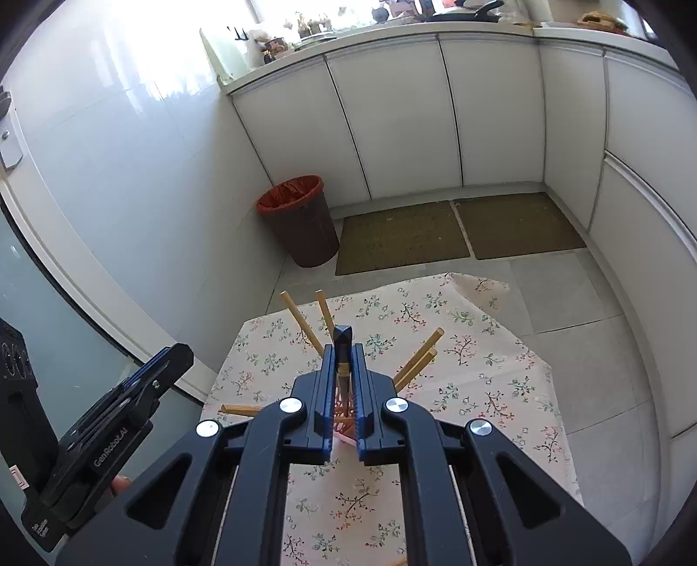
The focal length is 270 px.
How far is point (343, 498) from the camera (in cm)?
29.0
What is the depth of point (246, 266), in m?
0.894
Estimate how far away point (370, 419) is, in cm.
7.0
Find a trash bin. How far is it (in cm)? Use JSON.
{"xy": [296, 211], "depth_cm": 86.7}
